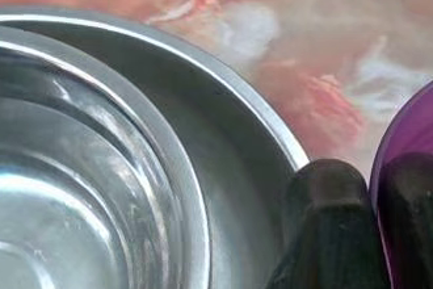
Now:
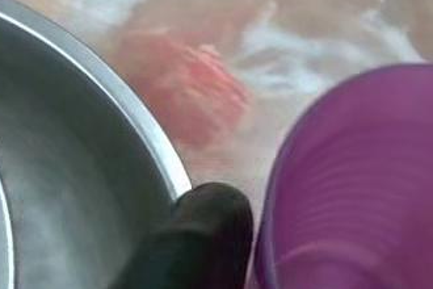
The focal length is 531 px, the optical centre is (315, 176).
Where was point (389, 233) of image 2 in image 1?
out of view
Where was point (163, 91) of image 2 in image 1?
[293, 113]
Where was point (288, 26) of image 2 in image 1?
[396, 58]
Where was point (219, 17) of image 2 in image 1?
[338, 51]
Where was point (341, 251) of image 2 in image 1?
out of view
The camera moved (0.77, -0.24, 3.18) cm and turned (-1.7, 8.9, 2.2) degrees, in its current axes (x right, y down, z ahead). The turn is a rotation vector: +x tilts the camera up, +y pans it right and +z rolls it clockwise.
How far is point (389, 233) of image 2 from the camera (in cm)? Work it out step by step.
Same point in image 1: out of view, so can't triangulate
Depth by eye ~ 14.8 cm
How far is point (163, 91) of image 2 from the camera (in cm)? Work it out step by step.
Same point in image 1: (293, 113)
Lens distortion: small
Without the rotation = (293, 113) rotated by (1.7, -8.9, -2.2) degrees = (206, 98)
Parallax in x = 206 - 163 = 43 px
Pixels from centre = 206 - 315 = -109 px
Depth = (focal length * move right - pixels from centre * move ahead) / parallax = (531 * 0.77 - (-109) * 3.18) / 43 = (408.87 - (-346.62)) / 43 = 755.49 / 43 = 17.6 cm
